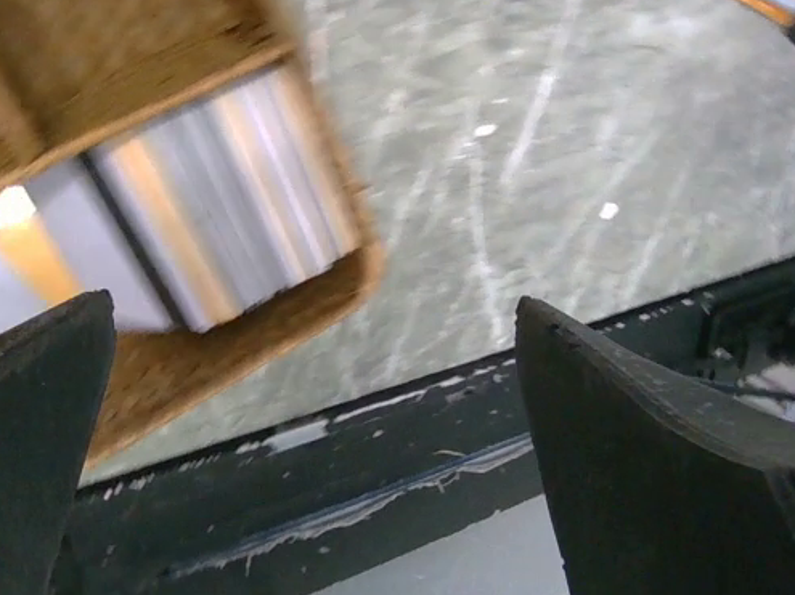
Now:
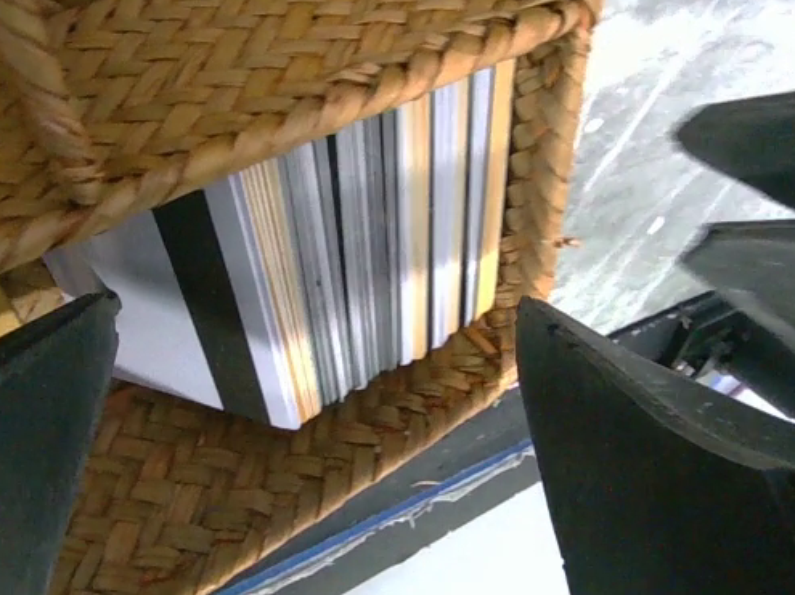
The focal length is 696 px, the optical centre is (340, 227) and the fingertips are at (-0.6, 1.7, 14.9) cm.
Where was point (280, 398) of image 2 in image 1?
[192, 308]
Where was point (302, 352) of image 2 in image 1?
[208, 276]
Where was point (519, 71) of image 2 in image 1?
[287, 86]
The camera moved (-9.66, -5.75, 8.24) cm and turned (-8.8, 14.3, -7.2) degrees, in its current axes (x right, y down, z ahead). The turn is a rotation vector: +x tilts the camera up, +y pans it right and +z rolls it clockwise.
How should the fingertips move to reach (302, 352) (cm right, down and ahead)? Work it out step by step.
Same point in image 1: (208, 276)
Lens distortion: small
Without the rotation = (208, 276) rotated by (8.8, -14.3, 7.2) degrees = (16, 138)
Disparity in x = 16 - 302 = -286 px
Pixels from centre = 16 - 340 = -324 px
Depth = (focal length · move right - pixels from centre · move ahead) / disparity = (696 · (-9.66) - (-324) · 8.24) / (-286) = (-6723.36 - (-2669.76)) / (-286) = -4053.6 / (-286) = 14.2 cm
Right of the camera = (x - centre x) · depth / focal length = (302 - 340) · 14.2 / 696 = -0.8 cm
Down from the camera = (y - centre y) · depth / focal length = (352 - 227) · 14.2 / 696 = 2.6 cm
From the fingertips = (right, down, depth) - fingertips = (-0.8, 2.6, 14.2) - (-0.6, 1.7, 14.9) = (-0.2, 0.9, -0.7) cm
Would closing now pinch that exact spot? yes
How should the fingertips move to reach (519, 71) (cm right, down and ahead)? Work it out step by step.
Same point in image 1: (287, 86)
Lens distortion: small
Without the rotation = (287, 86) rotated by (8.8, -14.3, 7.2) degrees = (126, -58)
Disparity in x = 126 - 519 = -393 px
Pixels from centre = 126 - 340 = -214 px
Depth = (focal length · move right - pixels from centre · move ahead) / disparity = (696 · (-9.66) - (-214) · 8.24) / (-393) = (-6723.36 - (-1763.36)) / (-393) = -4960 / (-393) = 12.6 cm
Right of the camera = (x - centre x) · depth / focal length = (519 - 340) · 12.6 / 696 = 3.2 cm
Down from the camera = (y - centre y) · depth / focal length = (71 - 227) · 12.6 / 696 = -2.8 cm
From the fingertips = (right, down, depth) - fingertips = (3.2, -2.8, 12.6) - (-0.6, 1.7, 14.9) = (3.8, -4.5, -2.3) cm
Would closing now pinch that exact spot? no
